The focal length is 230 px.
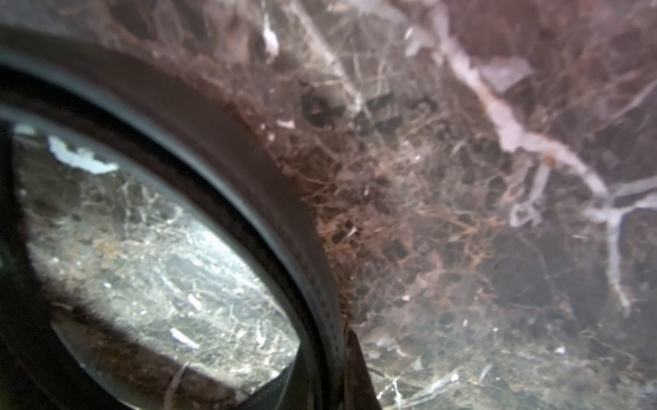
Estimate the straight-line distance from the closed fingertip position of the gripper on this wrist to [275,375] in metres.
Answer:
0.04

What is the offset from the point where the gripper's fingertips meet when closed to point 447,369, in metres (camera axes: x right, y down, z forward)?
(0.054, 0.016, 0.009)

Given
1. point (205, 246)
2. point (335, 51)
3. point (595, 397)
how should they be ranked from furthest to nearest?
point (595, 397) > point (205, 246) > point (335, 51)

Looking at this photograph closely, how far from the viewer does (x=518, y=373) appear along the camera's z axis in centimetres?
10.4

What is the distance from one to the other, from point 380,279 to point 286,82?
7.1cm

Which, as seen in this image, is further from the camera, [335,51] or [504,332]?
[504,332]

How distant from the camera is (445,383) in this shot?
107 mm

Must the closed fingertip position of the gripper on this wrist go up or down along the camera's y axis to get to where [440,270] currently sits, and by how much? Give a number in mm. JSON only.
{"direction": "up", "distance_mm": 29}

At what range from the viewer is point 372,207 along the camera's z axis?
0.257 ft

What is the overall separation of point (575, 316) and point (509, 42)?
0.10m

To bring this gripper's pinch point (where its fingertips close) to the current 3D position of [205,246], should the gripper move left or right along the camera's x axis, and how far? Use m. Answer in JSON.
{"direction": "left", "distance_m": 0.045}

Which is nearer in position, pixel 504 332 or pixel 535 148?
pixel 535 148

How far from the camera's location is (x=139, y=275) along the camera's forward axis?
9.1cm

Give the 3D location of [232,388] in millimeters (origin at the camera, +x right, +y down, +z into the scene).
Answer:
(-45, 81, 112)

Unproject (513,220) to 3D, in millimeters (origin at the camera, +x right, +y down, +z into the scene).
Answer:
(64, 3, 79)

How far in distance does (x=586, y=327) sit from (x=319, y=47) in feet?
0.47

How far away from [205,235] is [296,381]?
0.05 meters

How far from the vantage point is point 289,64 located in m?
0.07

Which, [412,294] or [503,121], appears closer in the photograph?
[503,121]

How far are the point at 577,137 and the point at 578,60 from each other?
0.066 feet

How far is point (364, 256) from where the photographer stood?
0.09m

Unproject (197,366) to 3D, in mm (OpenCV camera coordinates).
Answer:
(-60, 68, 108)

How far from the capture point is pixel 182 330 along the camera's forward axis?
0.329 ft

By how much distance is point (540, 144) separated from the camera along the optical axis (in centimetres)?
7.0

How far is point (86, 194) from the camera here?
0.261ft

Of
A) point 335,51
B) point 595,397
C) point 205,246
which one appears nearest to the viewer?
point 335,51
